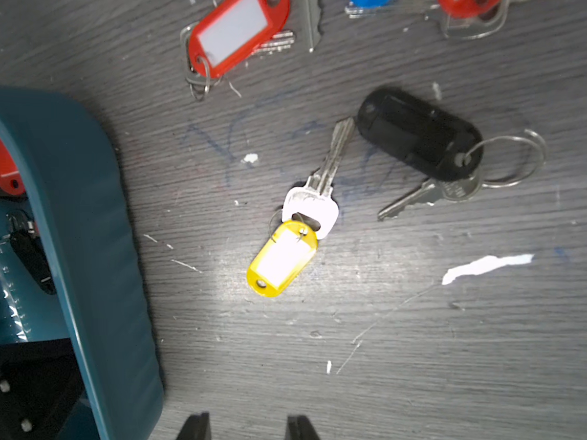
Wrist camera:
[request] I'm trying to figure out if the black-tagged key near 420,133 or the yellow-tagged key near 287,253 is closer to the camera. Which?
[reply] the black-tagged key
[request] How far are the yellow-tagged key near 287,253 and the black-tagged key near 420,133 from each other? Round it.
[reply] 3 in
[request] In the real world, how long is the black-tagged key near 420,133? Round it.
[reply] 2 in
